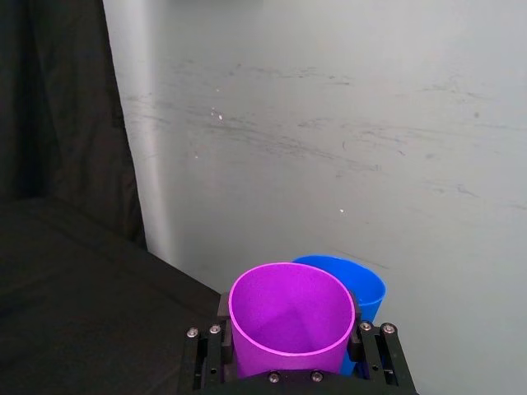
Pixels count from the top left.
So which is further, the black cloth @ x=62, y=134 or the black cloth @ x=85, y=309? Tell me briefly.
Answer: The black cloth @ x=62, y=134 is more distant.
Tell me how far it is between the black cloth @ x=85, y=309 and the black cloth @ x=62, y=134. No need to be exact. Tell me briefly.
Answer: They're about 0.51 m apart.
